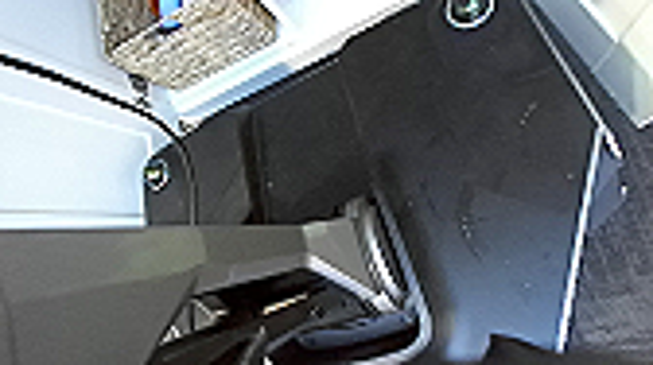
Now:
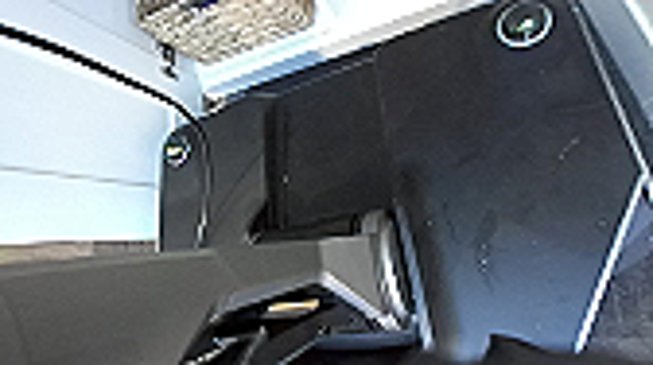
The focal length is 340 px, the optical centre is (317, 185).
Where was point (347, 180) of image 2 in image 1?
[328, 177]
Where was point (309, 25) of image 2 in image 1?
[273, 40]
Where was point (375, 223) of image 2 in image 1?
[356, 209]
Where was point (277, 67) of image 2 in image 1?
[248, 85]
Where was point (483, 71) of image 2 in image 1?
[440, 55]
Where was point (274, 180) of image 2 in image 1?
[256, 189]
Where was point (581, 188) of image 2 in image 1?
[545, 148]
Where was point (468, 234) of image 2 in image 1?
[448, 209]
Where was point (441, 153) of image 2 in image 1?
[411, 136]
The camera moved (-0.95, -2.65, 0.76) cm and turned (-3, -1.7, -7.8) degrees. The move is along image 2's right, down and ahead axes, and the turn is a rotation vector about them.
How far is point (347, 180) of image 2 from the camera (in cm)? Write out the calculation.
In image 1: (328, 177)
Lens distortion: small
Corrected for the turn = (328, 177) rotated by (3, 1.7, 7.8) degrees = (340, 161)
Parallax in y = 161 − 180 = -19 px
Pixels from centre = 161 − 185 = -24 px
Depth = (focal length × move down − pixels from centre × move ahead) ÷ parallax = (340 × (-2.65) − (-24) × 0.76) ÷ (-19) = (-901 − (-18.24)) ÷ (-19) = -882.76 ÷ (-19) = 46.5 cm
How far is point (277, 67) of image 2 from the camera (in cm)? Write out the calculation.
In image 1: (248, 85)
Lens distortion: small
Corrected for the turn = (248, 85) rotated by (3, 1.7, 7.8) degrees = (273, 58)
Parallax in y = 58 − 67 = -9 px, too small to triangulate
Depth ≈ 80.5 cm
